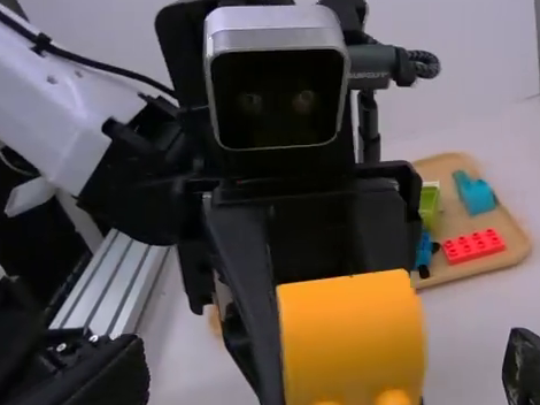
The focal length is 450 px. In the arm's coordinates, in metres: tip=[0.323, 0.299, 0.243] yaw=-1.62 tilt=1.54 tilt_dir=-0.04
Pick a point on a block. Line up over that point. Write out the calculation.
Block: pixel (354, 353)
Spot straight below the gripper: (323, 357)
Offset right in the picture ≈ 0.006 m
Offset up in the picture ≈ 0.000 m
Picture right, in the arm's axes = (cos(yaw), sin(yaw)) = (cos(-1.62), sin(-1.62)) = (-0.049, -0.999)
Picture up, in the arm's axes = (-sin(yaw), cos(yaw)) = (0.999, -0.049)
Move = offset right × picture right + offset up × picture up = 0.006 × (-0.049, -0.999) + 0.000 × (0.999, -0.049) = (0.000, -0.006) m
New position = tip + move = (0.323, 0.299) + (0.000, -0.006) = (0.323, 0.293) m
Distance to move = √(0.000² + (-0.006)²) = 0.006 m
Already lined up (within 0.02 m)? 0.006 < 0.02, so yes
